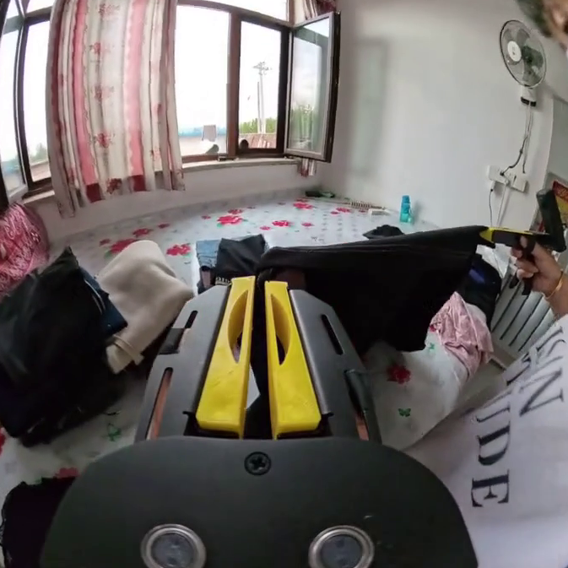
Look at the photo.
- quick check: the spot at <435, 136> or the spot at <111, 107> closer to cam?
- The nearer one is the spot at <111, 107>.
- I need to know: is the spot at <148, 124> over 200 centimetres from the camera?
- no
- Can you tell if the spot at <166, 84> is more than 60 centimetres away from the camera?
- yes
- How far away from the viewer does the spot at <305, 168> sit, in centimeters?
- It's 211.0 centimetres away.
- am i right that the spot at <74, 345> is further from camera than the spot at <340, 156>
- no
